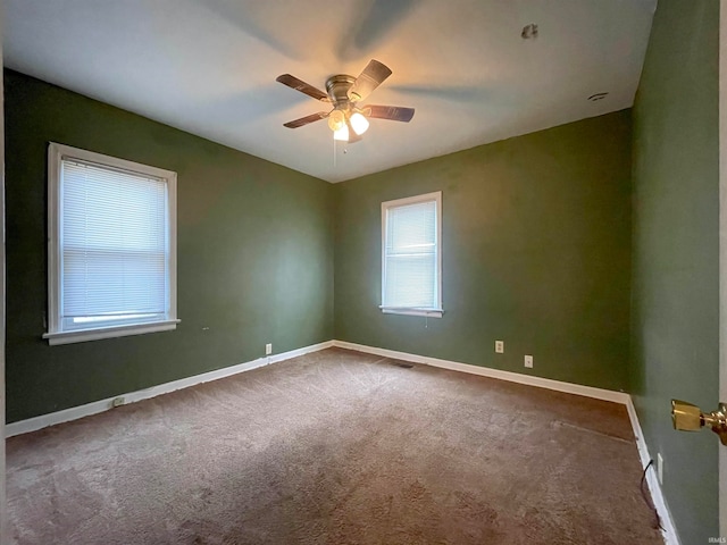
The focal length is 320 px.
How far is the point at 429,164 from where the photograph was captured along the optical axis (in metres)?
4.02

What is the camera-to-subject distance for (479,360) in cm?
362

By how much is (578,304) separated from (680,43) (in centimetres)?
225

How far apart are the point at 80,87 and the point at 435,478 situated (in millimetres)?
3763

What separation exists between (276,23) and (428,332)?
3.35m

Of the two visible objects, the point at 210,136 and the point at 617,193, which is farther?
the point at 210,136

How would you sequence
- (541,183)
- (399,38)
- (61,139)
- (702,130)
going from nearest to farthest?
(702,130) → (399,38) → (61,139) → (541,183)

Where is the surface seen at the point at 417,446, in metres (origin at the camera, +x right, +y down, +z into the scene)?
(0.36, 1.18, 2.16)

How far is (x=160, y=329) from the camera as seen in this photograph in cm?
307

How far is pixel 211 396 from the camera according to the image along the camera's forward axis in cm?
299

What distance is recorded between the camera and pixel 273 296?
13.5 feet

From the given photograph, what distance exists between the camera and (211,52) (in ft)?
6.93

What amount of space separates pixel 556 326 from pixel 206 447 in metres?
3.18

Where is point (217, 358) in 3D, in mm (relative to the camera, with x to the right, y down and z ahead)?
(-1604, 943, 3521)

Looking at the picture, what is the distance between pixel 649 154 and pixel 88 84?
397 cm

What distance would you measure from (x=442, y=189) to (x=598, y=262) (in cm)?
179

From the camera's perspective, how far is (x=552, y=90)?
2.53m

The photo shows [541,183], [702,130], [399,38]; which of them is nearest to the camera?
[702,130]

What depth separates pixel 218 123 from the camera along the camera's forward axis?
3066 millimetres

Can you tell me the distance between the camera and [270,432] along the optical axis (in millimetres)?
2348

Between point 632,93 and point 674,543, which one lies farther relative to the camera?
point 632,93

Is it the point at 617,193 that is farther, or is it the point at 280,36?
the point at 617,193

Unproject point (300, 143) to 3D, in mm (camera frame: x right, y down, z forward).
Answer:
(-694, -1420, 3529)
